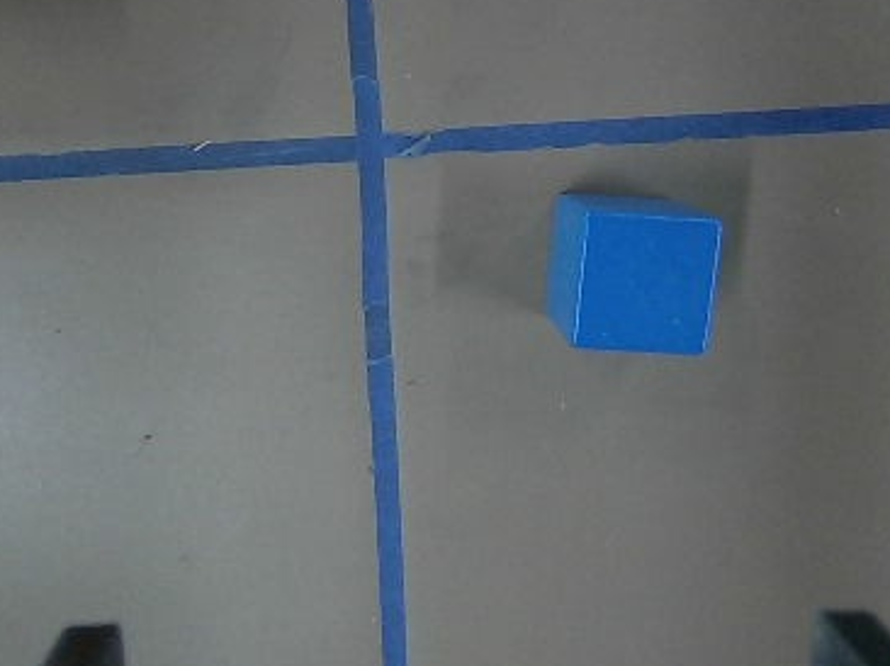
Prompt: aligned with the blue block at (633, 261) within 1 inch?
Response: No.

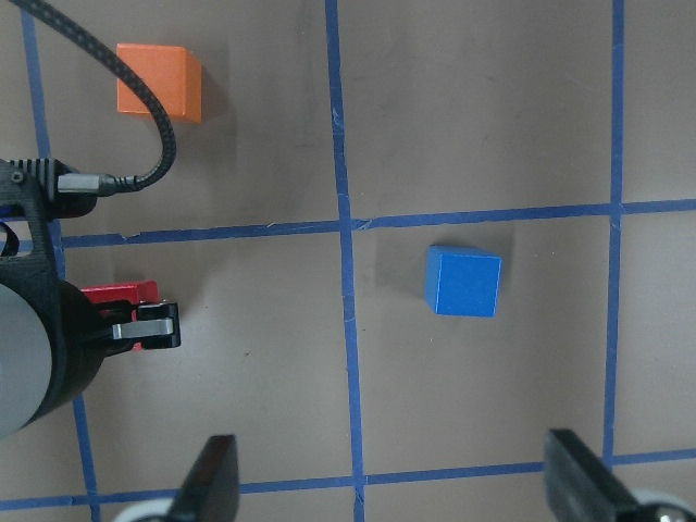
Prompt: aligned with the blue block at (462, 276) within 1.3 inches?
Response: No.

